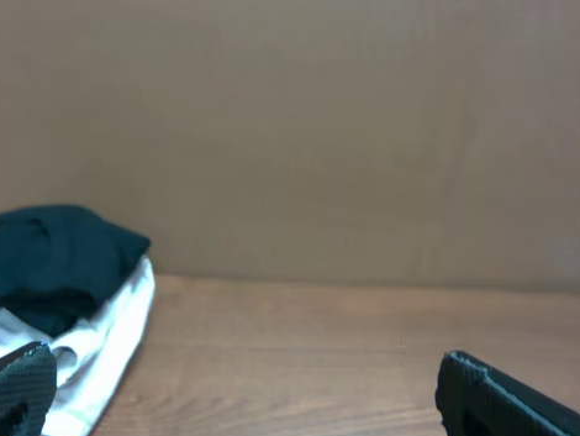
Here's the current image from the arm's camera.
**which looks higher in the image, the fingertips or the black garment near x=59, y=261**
The black garment near x=59, y=261

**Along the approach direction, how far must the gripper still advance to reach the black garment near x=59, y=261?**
About 311 mm

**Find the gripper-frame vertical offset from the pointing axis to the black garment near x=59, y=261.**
162 mm down

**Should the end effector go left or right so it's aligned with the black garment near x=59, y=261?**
Left

